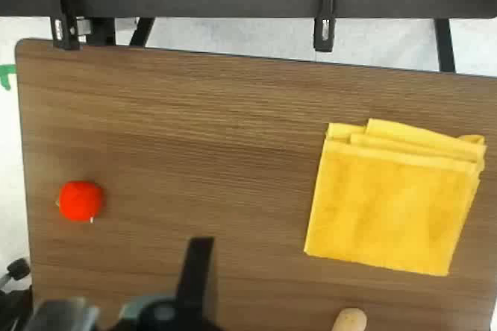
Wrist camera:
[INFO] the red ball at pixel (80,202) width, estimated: 2.3 inches
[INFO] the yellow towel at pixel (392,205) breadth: 7.5 inches
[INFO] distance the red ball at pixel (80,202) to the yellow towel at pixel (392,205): 15.3 inches
